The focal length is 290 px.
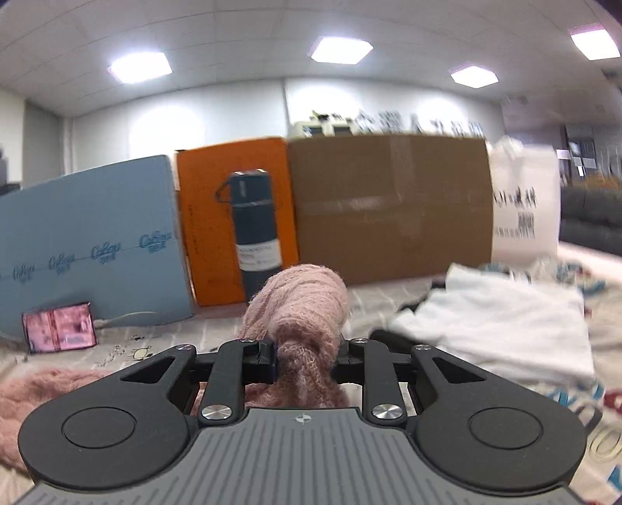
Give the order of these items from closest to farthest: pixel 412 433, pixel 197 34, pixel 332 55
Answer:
pixel 412 433 < pixel 197 34 < pixel 332 55

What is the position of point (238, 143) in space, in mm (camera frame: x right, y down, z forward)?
(-109, -196, 453)

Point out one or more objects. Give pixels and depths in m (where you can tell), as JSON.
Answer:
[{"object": "dark blue flask", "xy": [255, 229], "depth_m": 0.410}, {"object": "pink sweater", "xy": [307, 311]}]

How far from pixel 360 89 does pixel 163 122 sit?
2.896m

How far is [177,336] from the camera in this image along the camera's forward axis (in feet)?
1.263

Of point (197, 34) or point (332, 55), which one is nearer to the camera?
point (197, 34)

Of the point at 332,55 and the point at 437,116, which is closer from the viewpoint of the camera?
the point at 332,55

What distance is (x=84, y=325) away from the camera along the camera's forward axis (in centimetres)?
35.1

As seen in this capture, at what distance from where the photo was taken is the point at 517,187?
0.513 meters

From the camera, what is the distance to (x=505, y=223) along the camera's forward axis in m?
0.563

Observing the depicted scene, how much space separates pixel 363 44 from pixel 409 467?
3.649 meters

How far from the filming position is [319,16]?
6.632 feet

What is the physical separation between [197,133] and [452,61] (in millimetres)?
3614

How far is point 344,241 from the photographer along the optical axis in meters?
0.514

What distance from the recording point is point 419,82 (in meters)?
3.824

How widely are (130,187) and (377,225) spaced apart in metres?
0.425

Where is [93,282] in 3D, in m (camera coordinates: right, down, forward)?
(-0.337, 0.037, 0.376)

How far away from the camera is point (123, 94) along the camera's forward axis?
2852mm
